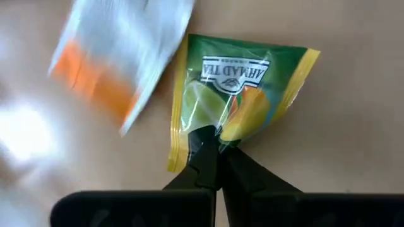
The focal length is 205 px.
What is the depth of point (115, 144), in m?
0.118
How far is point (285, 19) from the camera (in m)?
0.085
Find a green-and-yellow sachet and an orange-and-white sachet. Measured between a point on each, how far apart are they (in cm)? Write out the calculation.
Green-and-yellow sachet: at (237, 88), depth ≈ 9.2 cm
Orange-and-white sachet: at (114, 63), depth ≈ 10.3 cm
Difference across the image ≈ 6.2 cm
Depth difference = 10.3 - 9.2 = 1.1 cm
Total distance = sqrt(difference across the image^2 + depth difference^2) = sqrt(6.2^2 + 1.1^2) = 6.3 cm
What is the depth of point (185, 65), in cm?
9.8
